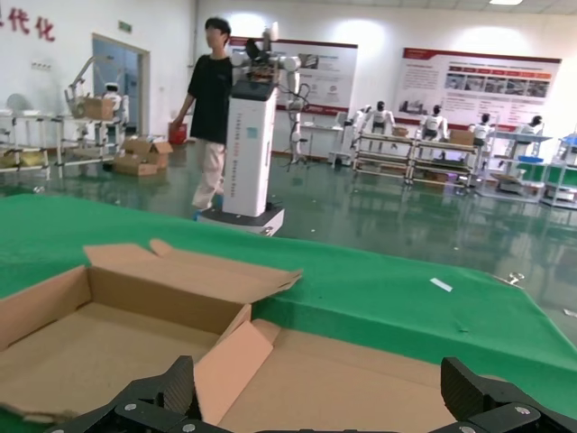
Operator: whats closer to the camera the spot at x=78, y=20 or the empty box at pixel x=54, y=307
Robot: The empty box at pixel x=54, y=307.
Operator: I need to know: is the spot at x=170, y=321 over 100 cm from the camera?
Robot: No.
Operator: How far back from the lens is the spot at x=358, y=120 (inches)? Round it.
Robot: 250 in.
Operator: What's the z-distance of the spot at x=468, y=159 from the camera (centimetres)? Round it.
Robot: 579 cm.
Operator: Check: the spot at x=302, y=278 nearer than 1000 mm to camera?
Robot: Yes.
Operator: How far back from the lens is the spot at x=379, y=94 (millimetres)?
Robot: 6443 mm.
